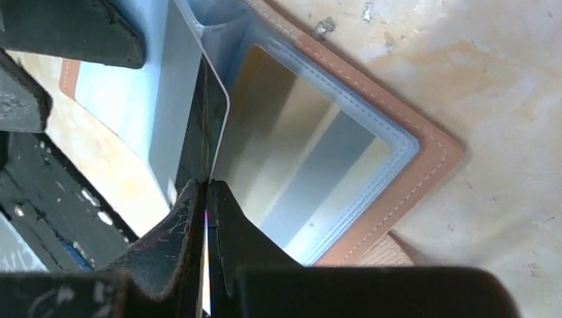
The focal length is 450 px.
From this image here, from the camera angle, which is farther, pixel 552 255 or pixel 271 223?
pixel 271 223

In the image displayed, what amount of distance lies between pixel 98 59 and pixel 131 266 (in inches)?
4.97

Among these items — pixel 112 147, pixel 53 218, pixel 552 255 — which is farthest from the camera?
pixel 53 218

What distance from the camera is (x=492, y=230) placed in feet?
0.453

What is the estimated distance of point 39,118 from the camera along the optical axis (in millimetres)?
118

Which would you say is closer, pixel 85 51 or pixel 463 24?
pixel 463 24

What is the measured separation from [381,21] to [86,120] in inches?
6.64

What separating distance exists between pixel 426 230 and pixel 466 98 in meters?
0.045

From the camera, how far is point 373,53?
133 mm

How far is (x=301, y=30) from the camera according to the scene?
0.464ft

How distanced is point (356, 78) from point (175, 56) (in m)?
0.066

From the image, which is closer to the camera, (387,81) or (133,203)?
(387,81)

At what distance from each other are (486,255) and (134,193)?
16.4 cm

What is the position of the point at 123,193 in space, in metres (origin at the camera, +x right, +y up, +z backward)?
(-0.087, -0.019, -0.238)

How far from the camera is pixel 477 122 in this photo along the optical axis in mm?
127

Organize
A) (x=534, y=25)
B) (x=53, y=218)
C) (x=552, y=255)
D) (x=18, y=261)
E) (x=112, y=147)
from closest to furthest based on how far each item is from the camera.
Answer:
1. (x=534, y=25)
2. (x=552, y=255)
3. (x=112, y=147)
4. (x=53, y=218)
5. (x=18, y=261)

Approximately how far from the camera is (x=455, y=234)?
0.145 meters

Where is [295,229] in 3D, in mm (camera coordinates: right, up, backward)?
(5, -27, -177)

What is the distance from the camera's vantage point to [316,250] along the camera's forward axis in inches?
7.05

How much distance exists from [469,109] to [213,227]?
0.249 feet

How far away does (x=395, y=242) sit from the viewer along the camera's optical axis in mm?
155

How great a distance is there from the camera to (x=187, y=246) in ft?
0.294

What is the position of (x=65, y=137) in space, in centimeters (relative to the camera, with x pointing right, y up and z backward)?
(-12.7, 1.2, -24.9)
